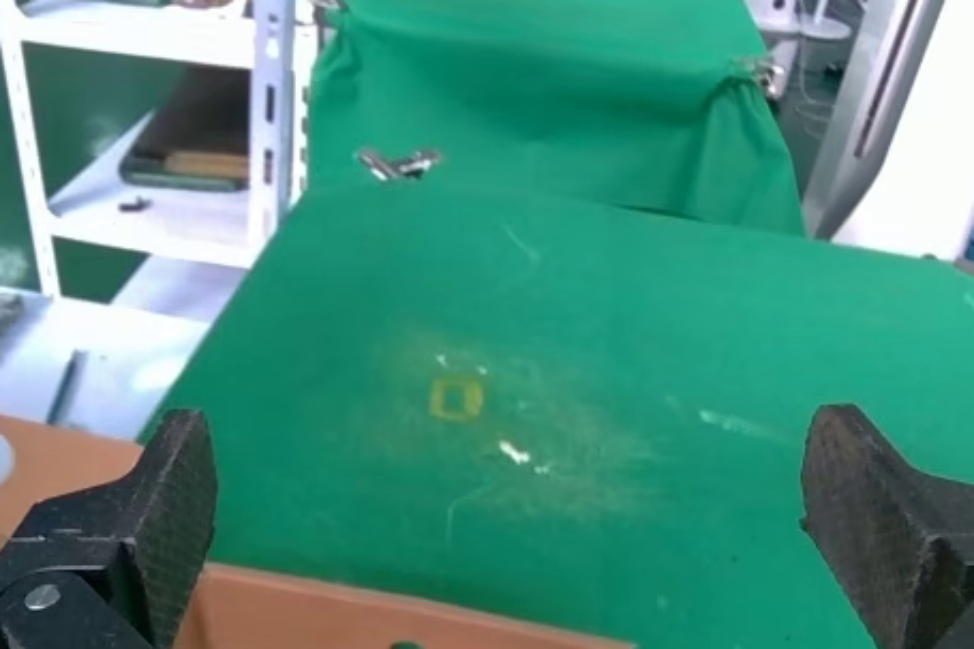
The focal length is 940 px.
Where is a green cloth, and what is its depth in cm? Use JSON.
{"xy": [557, 71], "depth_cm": 134.4}
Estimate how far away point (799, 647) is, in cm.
46.2
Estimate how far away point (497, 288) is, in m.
0.699
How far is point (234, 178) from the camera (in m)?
1.959
